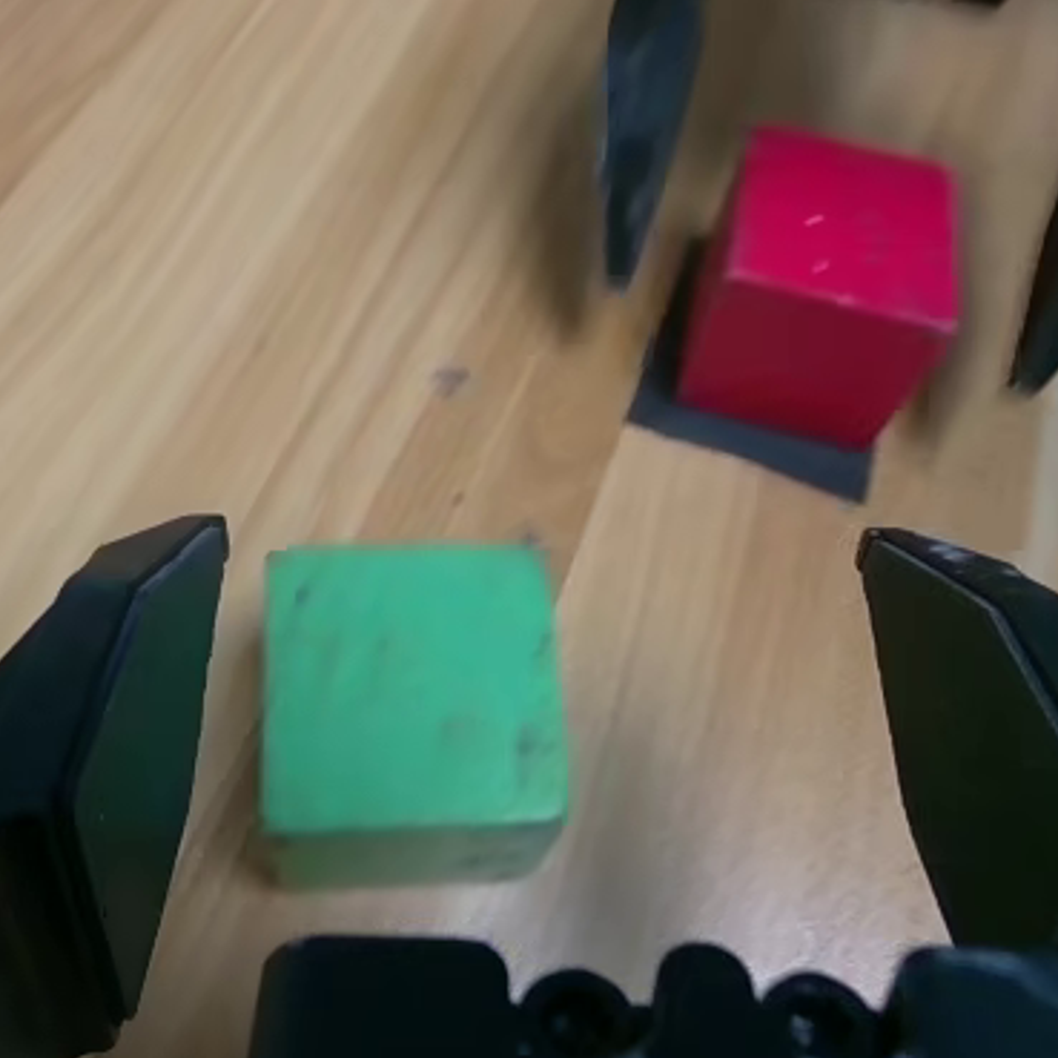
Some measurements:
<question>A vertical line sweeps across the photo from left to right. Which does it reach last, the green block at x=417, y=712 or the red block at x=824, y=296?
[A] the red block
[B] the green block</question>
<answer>[A]</answer>
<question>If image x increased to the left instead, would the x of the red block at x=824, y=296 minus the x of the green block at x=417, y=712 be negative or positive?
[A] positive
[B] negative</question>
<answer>[B]</answer>
